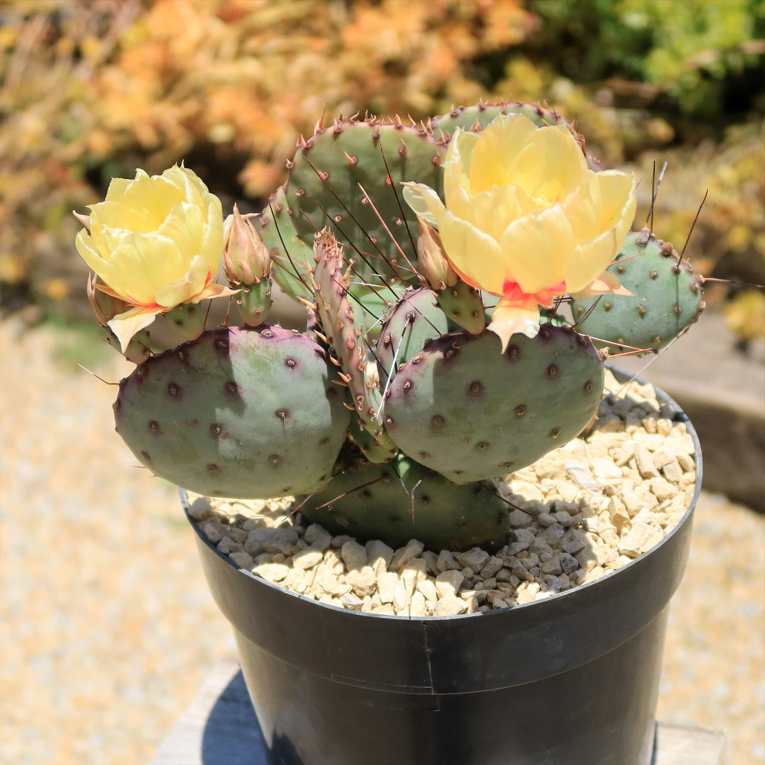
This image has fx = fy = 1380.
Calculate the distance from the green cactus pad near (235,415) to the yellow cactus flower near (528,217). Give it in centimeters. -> 11.7 centimeters.
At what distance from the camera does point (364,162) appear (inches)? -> 18.7 inches.
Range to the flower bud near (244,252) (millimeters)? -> 415 millimeters.
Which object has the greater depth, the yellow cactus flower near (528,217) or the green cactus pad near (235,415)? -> The green cactus pad.
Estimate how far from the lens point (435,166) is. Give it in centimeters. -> 46.9 centimeters.
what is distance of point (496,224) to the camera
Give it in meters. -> 0.365 meters.
